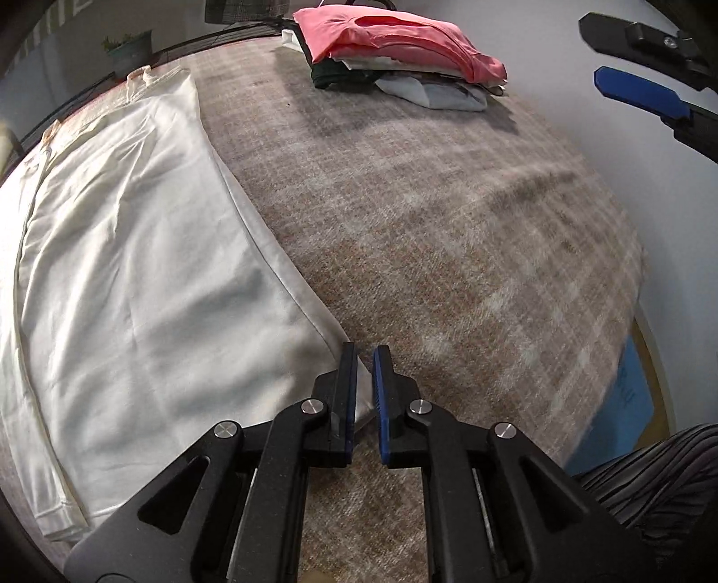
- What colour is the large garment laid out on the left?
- It is white or cream.
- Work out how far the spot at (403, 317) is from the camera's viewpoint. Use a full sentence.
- The camera sees the spot at (403, 317) at a depth of 14.5cm.
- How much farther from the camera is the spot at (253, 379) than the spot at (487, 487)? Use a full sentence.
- The distance from the camera to the spot at (253, 379) exceeds that to the spot at (487, 487) by 5.5cm.
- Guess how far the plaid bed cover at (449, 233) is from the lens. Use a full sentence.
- Measured from the camera, the plaid bed cover at (449, 233) is 17.6cm away.
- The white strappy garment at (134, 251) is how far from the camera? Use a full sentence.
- The white strappy garment at (134, 251) is at a depth of 12.2cm.
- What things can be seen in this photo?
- A white garment, a pile of folded clothes, a plaid cover, a potted plant, and black gripper jaws.
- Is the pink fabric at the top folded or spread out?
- It is folded, on top of a stack of other cloths.
